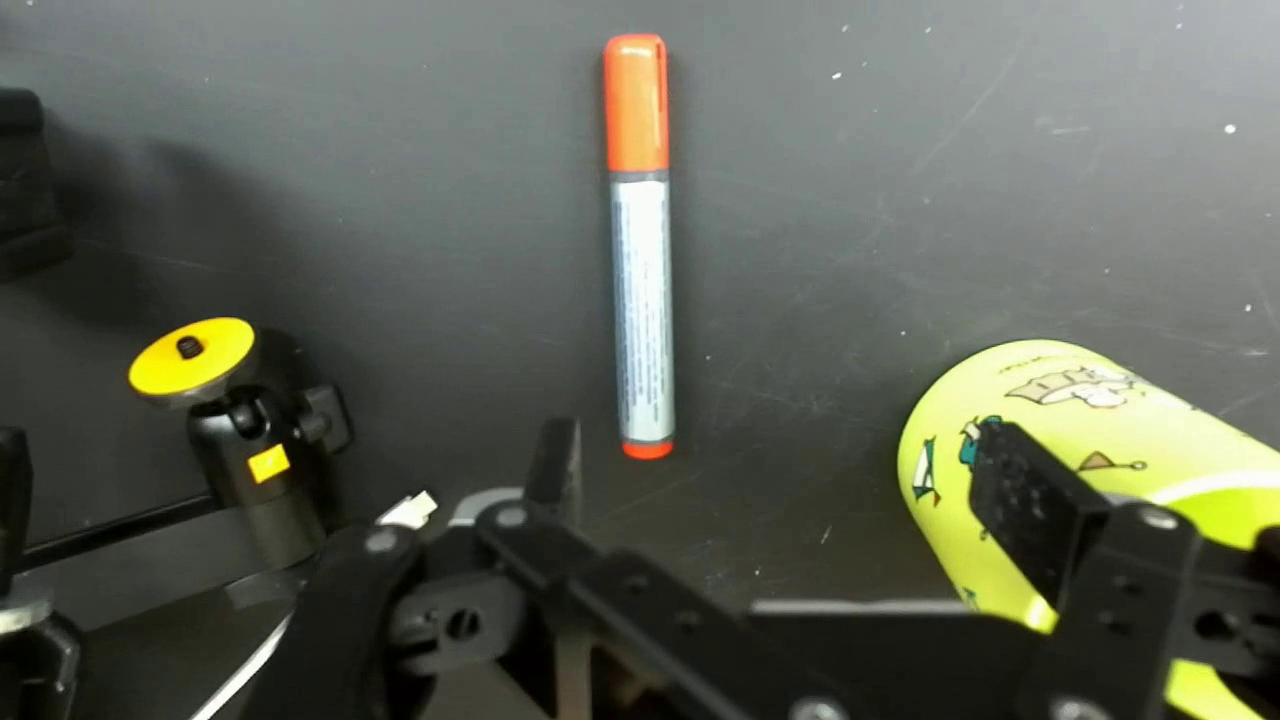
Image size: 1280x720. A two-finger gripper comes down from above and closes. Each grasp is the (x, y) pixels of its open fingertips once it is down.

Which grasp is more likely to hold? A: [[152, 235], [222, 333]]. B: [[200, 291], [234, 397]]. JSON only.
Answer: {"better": "B", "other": "finger_hits_object"}

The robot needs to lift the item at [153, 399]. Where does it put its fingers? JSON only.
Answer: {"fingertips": [[202, 284], [250, 404]]}

